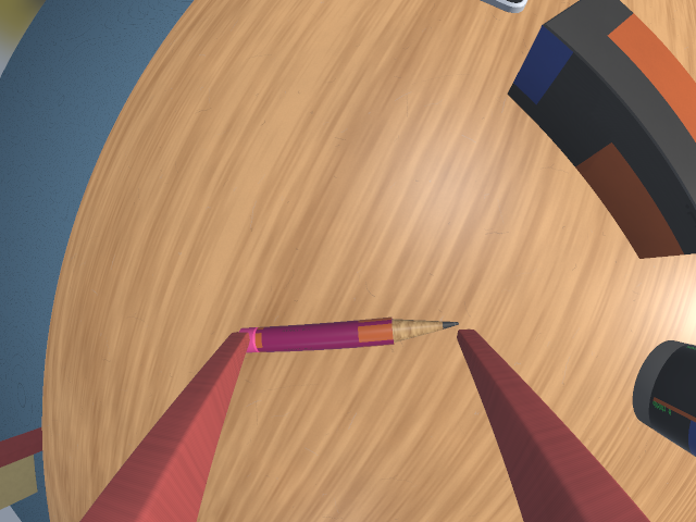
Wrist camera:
1. The gripper needs to line up with the marker at x=339, y=334; what side-to-side move does that take? Reply in plain English.
The horizontal offset in the image from the tool tip to the marker at x=339, y=334 is 0.2 inches to the left.
2. From the jaws, how far left or right is the box at x=619, y=119? Reply in plain English.
The off-center distance of the box at x=619, y=119 from the gripper centerline is 3.6 inches to the right.
3. Given the gripper's current pointing direction, how far ahead of the fingertips is the marker at x=339, y=334? Reply in plain English.
Along the gripper's pointing direction, the marker at x=339, y=334 lies ahead of the fingertips by 0.2 inches.
4. Work out whether, in its camera frame, the gripper shifts up or down to point straight at the box at x=619, y=119. Reply in plain English.
To line up on the box at x=619, y=119, the camera view shows the gripper should go up.
